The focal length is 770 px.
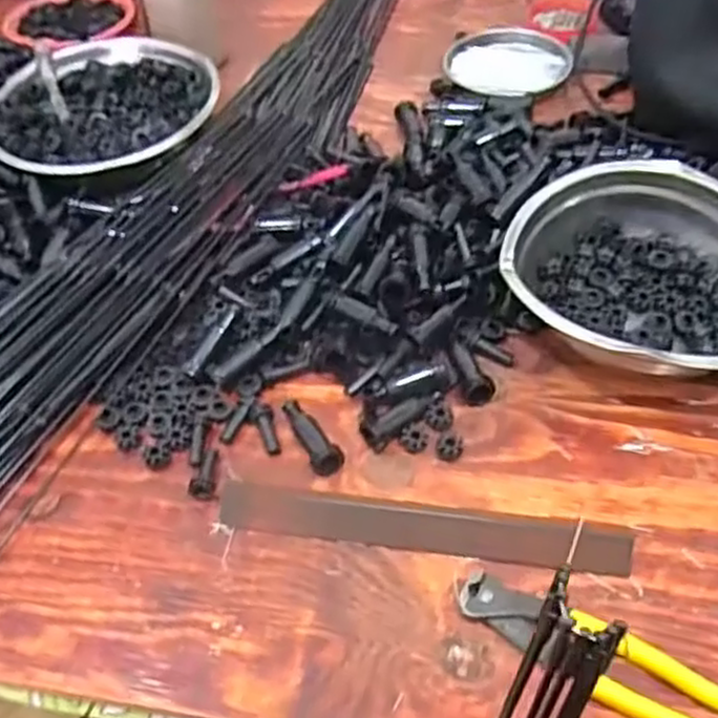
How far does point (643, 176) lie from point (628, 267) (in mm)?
71

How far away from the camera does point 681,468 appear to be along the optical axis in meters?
0.528

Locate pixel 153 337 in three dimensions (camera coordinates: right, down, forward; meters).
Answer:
(-0.162, -0.017, 0.611)

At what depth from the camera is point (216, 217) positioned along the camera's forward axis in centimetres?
68.0

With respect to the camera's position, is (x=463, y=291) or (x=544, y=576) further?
(x=463, y=291)

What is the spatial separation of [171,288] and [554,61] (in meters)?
0.533

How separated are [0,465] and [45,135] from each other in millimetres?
352

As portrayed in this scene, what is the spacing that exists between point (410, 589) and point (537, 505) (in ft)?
0.346

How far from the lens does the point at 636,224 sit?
652mm

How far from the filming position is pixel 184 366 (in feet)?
1.957

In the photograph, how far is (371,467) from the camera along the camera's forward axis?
1.783 feet

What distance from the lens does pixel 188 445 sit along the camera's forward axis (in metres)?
0.557

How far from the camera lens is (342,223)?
0.664 m

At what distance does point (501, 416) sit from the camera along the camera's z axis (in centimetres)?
56.3

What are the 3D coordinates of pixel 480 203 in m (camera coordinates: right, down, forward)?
(0.102, -0.131, 0.659)

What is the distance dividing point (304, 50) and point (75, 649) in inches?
28.04

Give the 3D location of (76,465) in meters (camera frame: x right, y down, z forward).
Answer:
(-0.205, 0.078, 0.557)

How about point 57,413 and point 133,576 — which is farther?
point 57,413

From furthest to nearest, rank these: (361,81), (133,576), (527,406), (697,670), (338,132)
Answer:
(361,81)
(338,132)
(527,406)
(133,576)
(697,670)

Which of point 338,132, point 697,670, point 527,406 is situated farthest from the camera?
point 338,132

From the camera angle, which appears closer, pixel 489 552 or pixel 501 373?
pixel 489 552

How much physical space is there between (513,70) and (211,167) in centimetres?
38.6

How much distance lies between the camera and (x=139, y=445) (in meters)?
0.566
